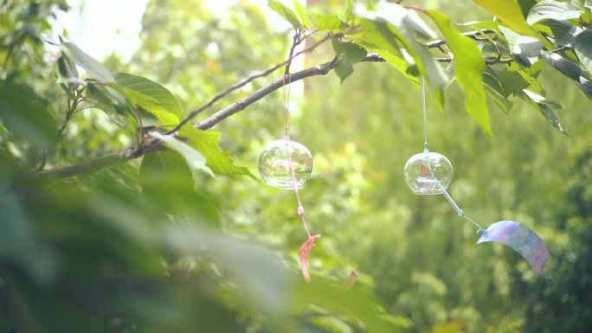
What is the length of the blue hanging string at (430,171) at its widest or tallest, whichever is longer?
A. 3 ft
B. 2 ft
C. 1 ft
C. 1 ft
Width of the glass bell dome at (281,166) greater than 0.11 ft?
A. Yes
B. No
A. Yes
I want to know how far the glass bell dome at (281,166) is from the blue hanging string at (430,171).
1 ft
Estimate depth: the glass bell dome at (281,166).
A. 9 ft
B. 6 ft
B. 6 ft
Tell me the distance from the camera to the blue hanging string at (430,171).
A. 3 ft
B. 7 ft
B. 7 ft
